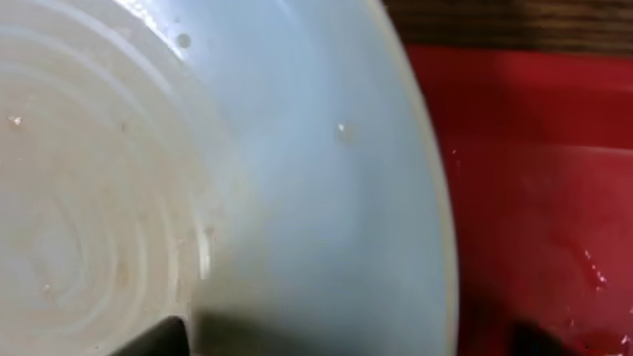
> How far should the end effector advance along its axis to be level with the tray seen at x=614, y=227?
0.8 centimeters.
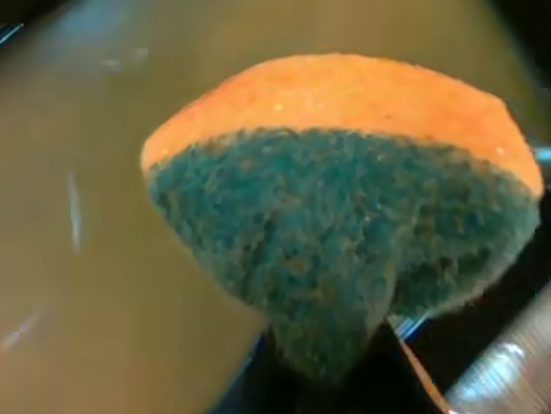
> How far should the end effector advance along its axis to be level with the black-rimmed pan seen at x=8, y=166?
6.9 centimeters.
